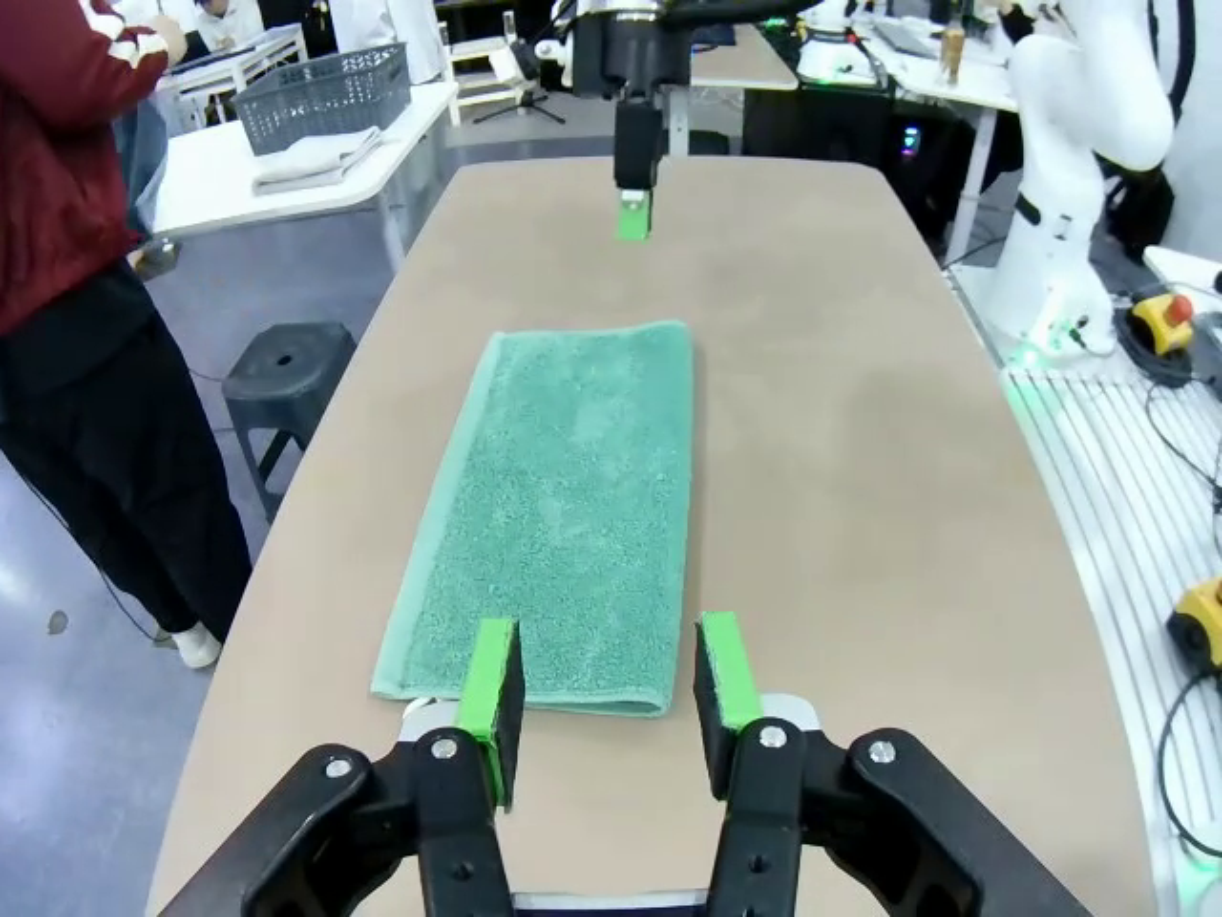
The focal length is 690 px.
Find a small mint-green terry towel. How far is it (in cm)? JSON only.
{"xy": [554, 526], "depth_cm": 47.2}
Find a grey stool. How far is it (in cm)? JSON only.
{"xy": [277, 386], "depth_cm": 133.3}
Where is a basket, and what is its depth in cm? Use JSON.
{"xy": [340, 94], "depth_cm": 103.0}
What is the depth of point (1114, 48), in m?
0.455
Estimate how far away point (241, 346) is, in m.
2.178
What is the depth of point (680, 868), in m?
0.318
